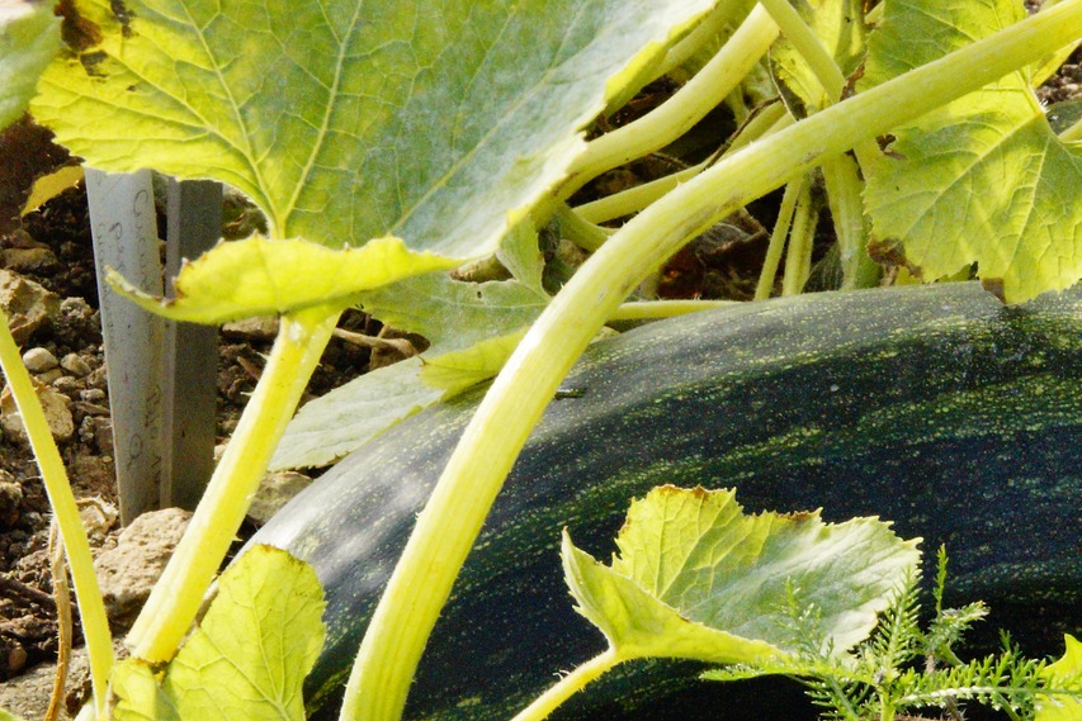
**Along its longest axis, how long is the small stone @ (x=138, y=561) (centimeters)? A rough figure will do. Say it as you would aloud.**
Five centimetres.

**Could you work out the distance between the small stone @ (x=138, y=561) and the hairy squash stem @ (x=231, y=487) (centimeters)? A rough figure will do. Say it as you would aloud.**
Twenty-one centimetres.

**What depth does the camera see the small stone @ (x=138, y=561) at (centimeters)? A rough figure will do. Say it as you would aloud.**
Eighty-two centimetres.

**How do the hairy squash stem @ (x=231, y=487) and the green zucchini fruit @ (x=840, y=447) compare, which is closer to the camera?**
The hairy squash stem.

